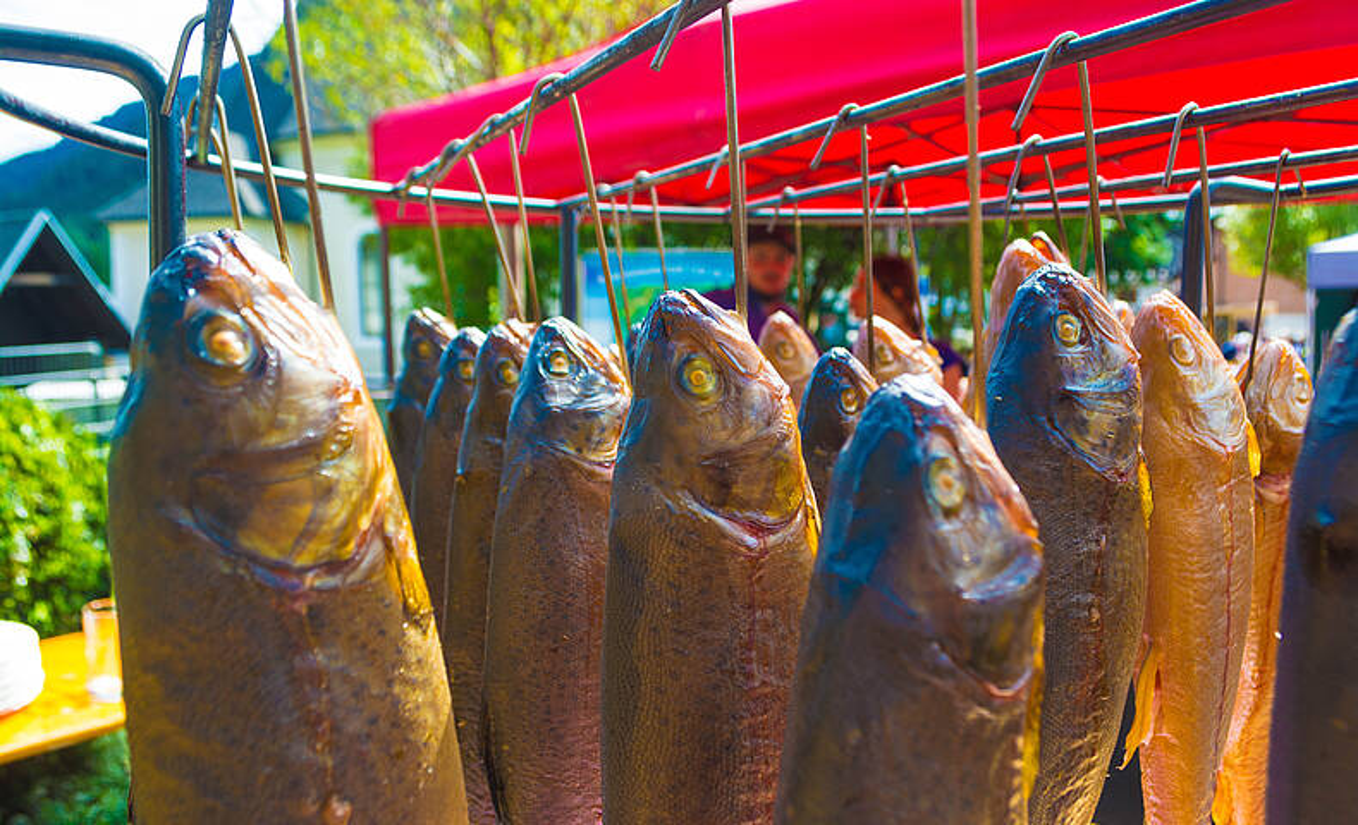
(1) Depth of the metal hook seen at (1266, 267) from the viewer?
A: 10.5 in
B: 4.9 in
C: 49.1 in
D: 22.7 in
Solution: D
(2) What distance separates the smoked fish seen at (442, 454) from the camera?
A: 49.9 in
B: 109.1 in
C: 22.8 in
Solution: C
